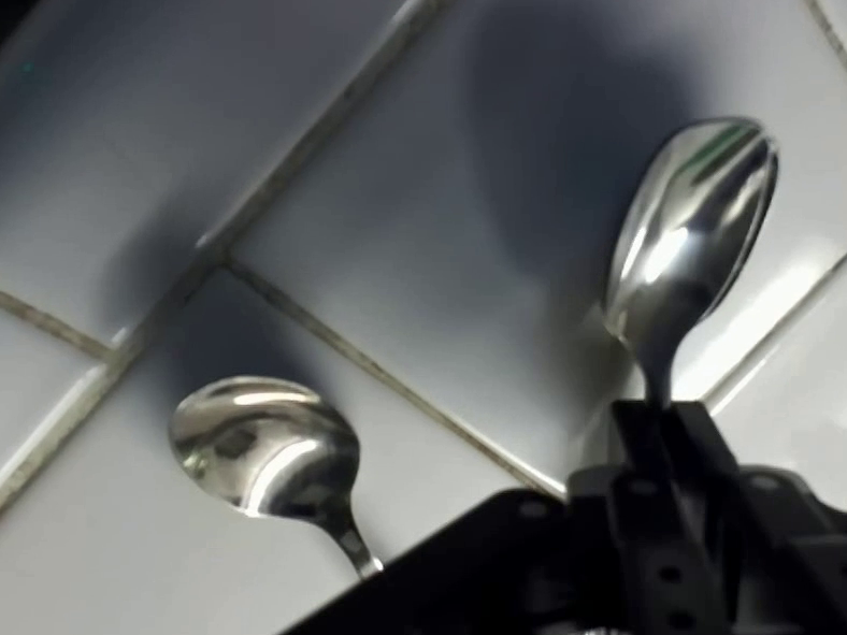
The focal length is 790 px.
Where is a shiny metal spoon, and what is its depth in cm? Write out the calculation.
Position in the image: (694, 217)
Endpoints: (629, 350), (744, 119)
Size in the image = sqrt((744 - 629)**2 + (350 - 119)**2) = 258 px
Physical size ~ 4.9 cm
Depth = focal length * physical size / size in the image = 790 * 4.9 / 258 = 15.0 cm
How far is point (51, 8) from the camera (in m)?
0.12
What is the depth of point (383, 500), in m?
0.17
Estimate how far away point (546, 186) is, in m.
0.15
